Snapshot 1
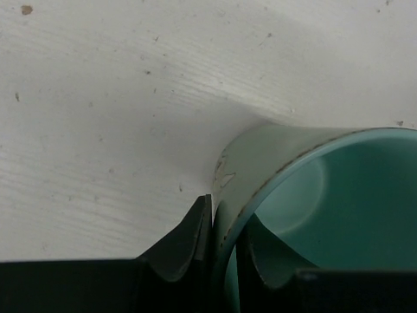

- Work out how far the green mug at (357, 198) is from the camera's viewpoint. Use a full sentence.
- Along the camera's viewing axis, the green mug at (357, 198) is 6.7 in out.
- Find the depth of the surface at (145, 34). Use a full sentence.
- The image puts the surface at (145, 34) at a depth of 7.6 in.
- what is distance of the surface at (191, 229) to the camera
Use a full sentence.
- The surface at (191, 229) lies at roughly 4.0 in from the camera.
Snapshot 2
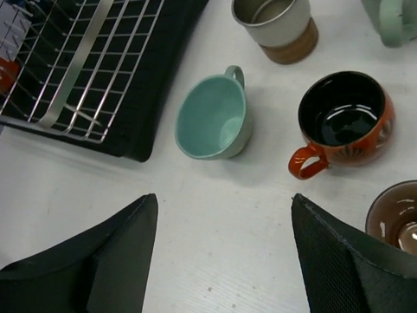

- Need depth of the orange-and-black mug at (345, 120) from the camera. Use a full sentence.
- Seen from the camera, the orange-and-black mug at (345, 120) lies at a depth of 12.5 in.
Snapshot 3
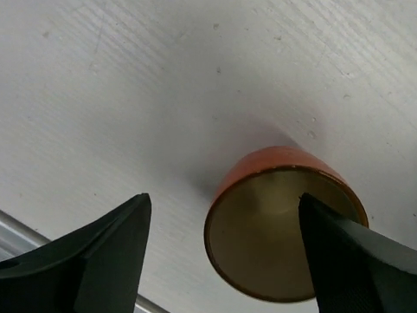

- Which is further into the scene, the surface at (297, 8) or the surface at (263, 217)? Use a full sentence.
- Between the surface at (263, 217) and the surface at (297, 8), the one that lies farther from the camera is the surface at (263, 217).
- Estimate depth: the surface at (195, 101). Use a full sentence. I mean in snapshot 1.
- The image puts the surface at (195, 101) at a depth of 8.2 in.
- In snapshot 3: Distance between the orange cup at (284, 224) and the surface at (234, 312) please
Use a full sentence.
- Measured point to point, the orange cup at (284, 224) and the surface at (234, 312) are 3.1 in apart.
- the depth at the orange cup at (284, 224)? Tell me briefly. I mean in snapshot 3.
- The depth of the orange cup at (284, 224) is 6.8 in.
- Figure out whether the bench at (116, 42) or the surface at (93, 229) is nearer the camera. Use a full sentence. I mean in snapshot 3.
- Comparing how far the surface at (93, 229) and the bench at (116, 42) are from the camera, the nearer is the surface at (93, 229).
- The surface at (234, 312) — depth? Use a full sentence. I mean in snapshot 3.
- Along the camera's viewing axis, the surface at (234, 312) is 8.5 in out.
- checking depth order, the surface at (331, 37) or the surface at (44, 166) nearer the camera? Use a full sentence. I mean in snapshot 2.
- Comparing the surface at (331, 37) with the surface at (44, 166), the nearer to the camera is the surface at (331, 37).
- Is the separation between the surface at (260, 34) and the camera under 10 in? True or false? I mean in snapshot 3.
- true
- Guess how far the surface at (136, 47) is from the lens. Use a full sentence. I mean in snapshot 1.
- Relative to the camera, the surface at (136, 47) sits at a depth of 7.7 in.
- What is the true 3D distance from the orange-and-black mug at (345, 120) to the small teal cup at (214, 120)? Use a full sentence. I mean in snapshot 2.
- Between the orange-and-black mug at (345, 120) and the small teal cup at (214, 120), the distance is 5.8 in.
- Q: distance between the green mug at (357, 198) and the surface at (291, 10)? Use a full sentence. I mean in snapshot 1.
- The distance of the green mug at (357, 198) from the surface at (291, 10) is about 4.7 in.
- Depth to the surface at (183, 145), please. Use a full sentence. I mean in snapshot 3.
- Looking through the camera, the surface at (183, 145) is about 6.8 in away.
